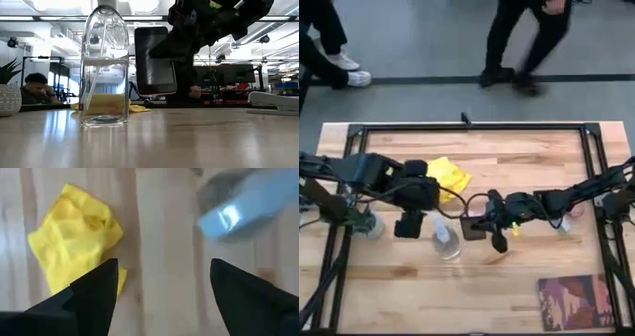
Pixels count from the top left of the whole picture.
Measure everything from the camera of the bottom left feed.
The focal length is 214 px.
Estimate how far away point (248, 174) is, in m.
0.359
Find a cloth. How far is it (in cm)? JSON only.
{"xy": [75, 238], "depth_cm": 35.3}
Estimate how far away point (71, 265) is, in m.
0.361
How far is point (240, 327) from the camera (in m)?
0.079
